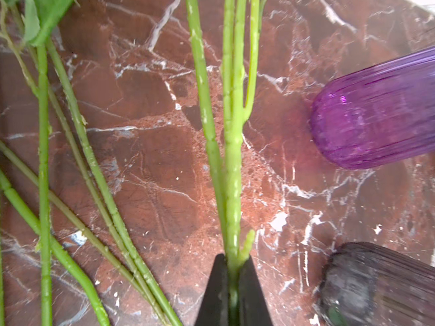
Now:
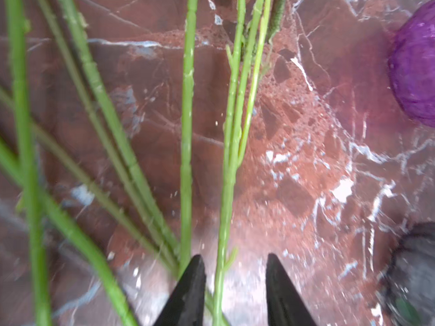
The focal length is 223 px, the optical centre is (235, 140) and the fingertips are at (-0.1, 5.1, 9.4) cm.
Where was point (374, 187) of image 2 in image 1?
[305, 217]
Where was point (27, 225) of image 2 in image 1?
[40, 262]
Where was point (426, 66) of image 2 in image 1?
[340, 124]
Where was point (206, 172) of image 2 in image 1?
[169, 215]
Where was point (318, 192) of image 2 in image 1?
[259, 224]
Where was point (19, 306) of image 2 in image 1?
[28, 324]
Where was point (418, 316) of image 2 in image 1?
[348, 324]
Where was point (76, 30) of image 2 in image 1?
[79, 126]
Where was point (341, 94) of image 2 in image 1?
[273, 149]
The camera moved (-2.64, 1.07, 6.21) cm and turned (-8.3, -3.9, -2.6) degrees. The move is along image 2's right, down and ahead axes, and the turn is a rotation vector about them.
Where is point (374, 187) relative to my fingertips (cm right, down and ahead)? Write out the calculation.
Same point in image 1: (305, 217)
Lens distortion: small
Without the rotation = (305, 217) rotated by (8.3, 3.9, 2.6) degrees = (316, 187)
Disparity in x = 316 - 374 = -58 px
Pixels from centre = 316 - 235 = 81 px
Depth = (focal length * move right - pixels from centre * move ahead) / disparity = (223 * (-2.64) - 81 * 6.21) / (-58) = (-588.72 - 503.01) / (-58) = -1091.73 / (-58) = 18.8 cm
Right of the camera ≈ 11.8 cm
Down from the camera ≈ 3.8 cm
Offset = (right, down, depth) - fingertips = (11.8, 3.8, 18.8) - (-0.1, 5.1, 9.4) = (11.9, -1.3, 9.4) cm
Between the fingers? no
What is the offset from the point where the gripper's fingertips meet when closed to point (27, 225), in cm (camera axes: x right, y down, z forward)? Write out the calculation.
Same point in image 1: (40, 262)
Lens distortion: small
Without the rotation = (40, 262) rotated by (8.3, 3.9, 2.6) degrees = (72, 210)
Disparity in x = 72 - 27 = 45 px
Pixels from centre = 72 - 235 = -163 px
Depth = (focal length * move right - pixels from centre * move ahead) / disparity = (223 * (-2.64) - (-163) * 6.21) / 45 = (-588.72 - (-1012.23)) / 45 = 423.51 / 45 = 9.4 cm
Right of the camera ≈ -8.7 cm
Down from the camera ≈ 3.3 cm
Offset = (right, down, depth) - fingertips = (-8.7, 3.3, 9.4) - (-0.1, 5.1, 9.4) = (-8.6, -1.8, 0.0) cm
Between the fingers? no
